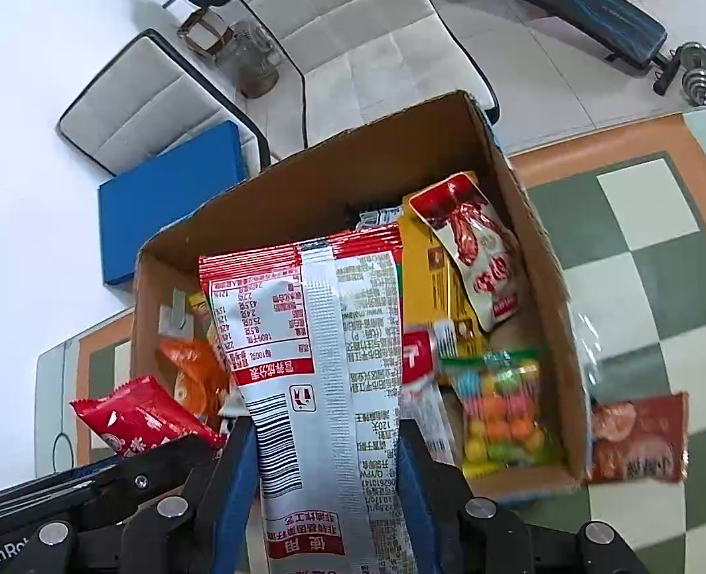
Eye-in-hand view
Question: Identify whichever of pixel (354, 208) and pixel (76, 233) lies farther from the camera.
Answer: pixel (76, 233)

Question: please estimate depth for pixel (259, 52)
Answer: 1.744 m

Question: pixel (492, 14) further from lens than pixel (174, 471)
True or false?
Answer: true

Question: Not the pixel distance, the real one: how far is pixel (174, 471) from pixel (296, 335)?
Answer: 0.086 m

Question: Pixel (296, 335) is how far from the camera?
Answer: 0.117 m

